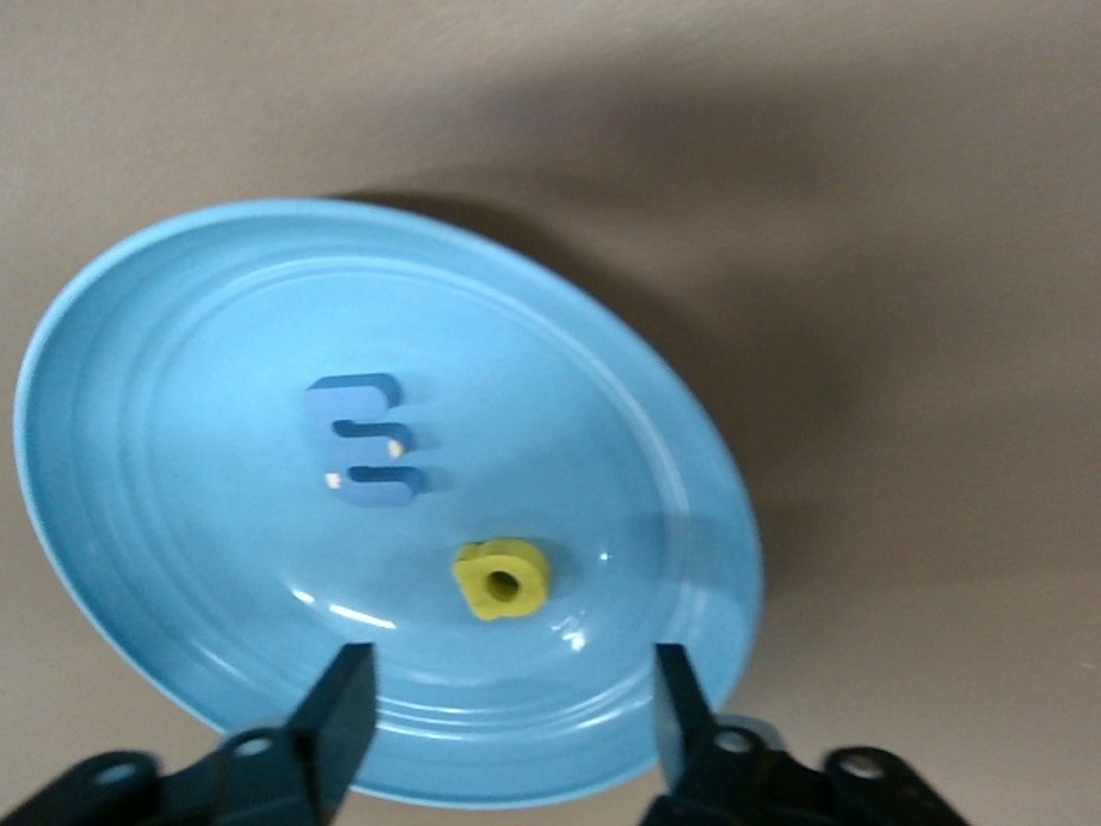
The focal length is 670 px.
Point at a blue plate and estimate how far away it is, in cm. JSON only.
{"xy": [200, 525], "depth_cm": 20.0}
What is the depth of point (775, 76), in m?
0.130
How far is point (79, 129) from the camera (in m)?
0.156
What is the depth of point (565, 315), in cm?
13.8
